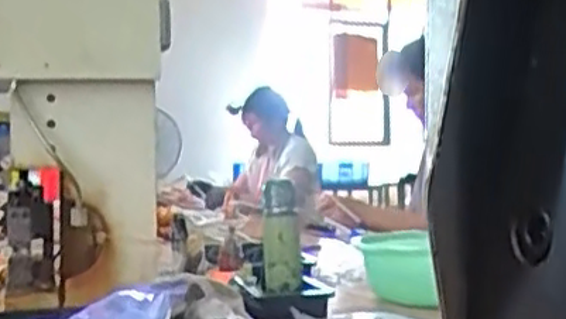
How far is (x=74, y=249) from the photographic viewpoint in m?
1.588

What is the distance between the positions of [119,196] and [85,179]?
6.7 cm

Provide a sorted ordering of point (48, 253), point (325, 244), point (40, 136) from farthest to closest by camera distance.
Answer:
point (325, 244), point (48, 253), point (40, 136)

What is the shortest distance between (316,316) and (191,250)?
0.444 meters

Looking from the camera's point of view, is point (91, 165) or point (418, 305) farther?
point (418, 305)

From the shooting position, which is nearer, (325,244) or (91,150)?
(91,150)

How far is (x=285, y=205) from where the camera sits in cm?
157.0

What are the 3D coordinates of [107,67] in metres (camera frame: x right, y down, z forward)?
(-0.299, -0.158, 1.398)

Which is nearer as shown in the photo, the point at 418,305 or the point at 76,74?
the point at 76,74

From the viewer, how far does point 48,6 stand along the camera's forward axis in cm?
137.4

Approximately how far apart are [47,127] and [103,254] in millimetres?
246

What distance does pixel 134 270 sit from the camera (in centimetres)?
145.2

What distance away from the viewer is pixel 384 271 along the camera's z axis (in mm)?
1745

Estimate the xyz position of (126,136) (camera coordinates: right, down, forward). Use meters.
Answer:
(-0.270, -0.040, 1.419)

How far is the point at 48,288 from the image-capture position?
143.2cm

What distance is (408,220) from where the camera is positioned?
87.19 inches

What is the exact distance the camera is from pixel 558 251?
171 millimetres

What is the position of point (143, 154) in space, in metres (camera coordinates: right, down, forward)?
(-0.243, -0.009, 1.431)

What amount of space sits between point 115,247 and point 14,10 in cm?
44.0

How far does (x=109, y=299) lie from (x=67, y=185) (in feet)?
0.713

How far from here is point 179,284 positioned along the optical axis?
124.6 cm

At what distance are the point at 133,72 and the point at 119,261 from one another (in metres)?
0.333

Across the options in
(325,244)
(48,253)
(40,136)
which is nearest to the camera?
(40,136)
